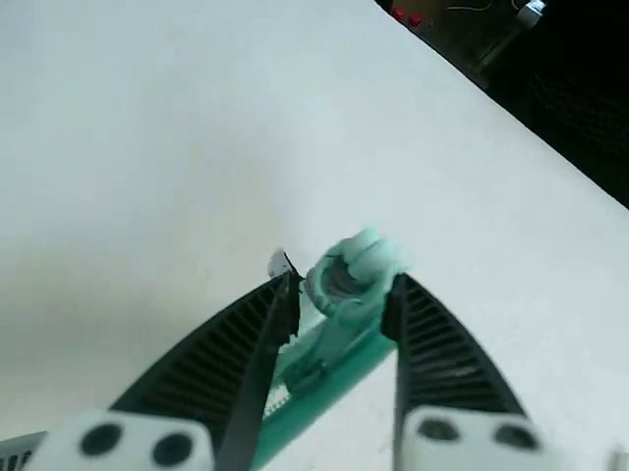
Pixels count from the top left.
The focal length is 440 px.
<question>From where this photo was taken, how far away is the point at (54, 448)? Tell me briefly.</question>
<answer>6.8 centimetres or so.</answer>
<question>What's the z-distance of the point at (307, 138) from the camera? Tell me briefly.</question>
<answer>The depth is 36.9 centimetres.</answer>
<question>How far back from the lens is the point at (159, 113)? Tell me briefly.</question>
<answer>Its depth is about 36.1 centimetres.</answer>
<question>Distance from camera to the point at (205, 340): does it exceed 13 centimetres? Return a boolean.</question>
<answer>false</answer>
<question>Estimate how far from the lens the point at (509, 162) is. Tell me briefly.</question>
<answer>The camera is 38.4 centimetres from the point at (509, 162).</answer>
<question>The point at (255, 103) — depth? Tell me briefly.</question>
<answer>Depth: 37.5 centimetres.</answer>
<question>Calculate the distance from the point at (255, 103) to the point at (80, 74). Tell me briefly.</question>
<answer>~14.3 centimetres</answer>
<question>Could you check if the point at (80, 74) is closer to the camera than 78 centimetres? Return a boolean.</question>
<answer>true</answer>
